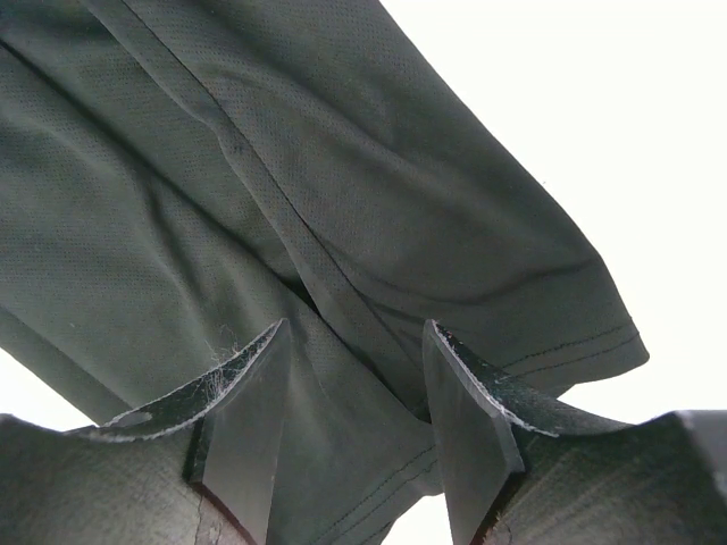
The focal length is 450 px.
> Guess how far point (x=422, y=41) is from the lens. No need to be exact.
16cm
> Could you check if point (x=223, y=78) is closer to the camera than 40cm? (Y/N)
Y
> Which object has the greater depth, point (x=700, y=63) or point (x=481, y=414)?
point (x=700, y=63)
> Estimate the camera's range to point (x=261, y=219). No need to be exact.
19cm
